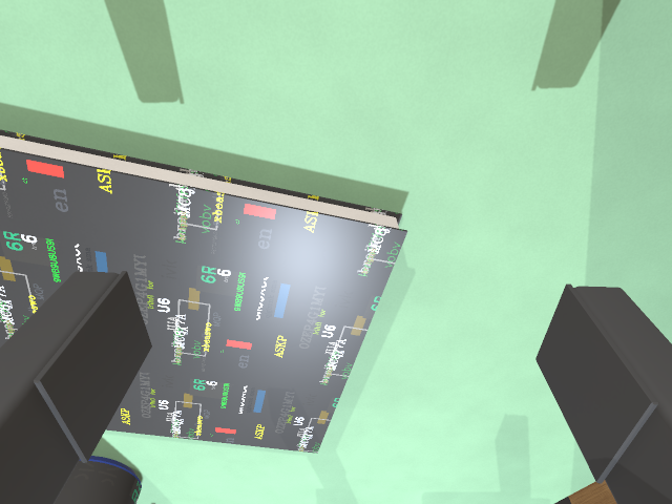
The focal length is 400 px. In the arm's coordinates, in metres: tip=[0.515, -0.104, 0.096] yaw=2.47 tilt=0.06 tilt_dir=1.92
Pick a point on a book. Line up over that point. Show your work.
Book: pixel (204, 284)
Going straight down, the gripper lands at: (337, 197)
Gap right in the picture ≈ -0.049 m
Gap up in the picture ≈ -0.029 m
Picture right, in the arm's axes = (cos(yaw), sin(yaw)) = (cos(2.47), sin(2.47)) = (-0.783, 0.622)
Picture up, in the arm's axes = (-sin(yaw), cos(yaw)) = (-0.622, -0.783)
Move = gap right × picture right + gap up × picture up = -0.049 × (-0.783, 0.622) + (-0.029) × (-0.622, -0.783) = (0.056, -0.008) m
New position = tip + move = (0.515, -0.104) + (0.056, -0.008) = (0.571, -0.112) m
Length of the move = √(0.056² + (-0.008)²) = 0.057 m
Lined up before moving (within 0.02 m)? 0.057 ≥ 0.02, so no
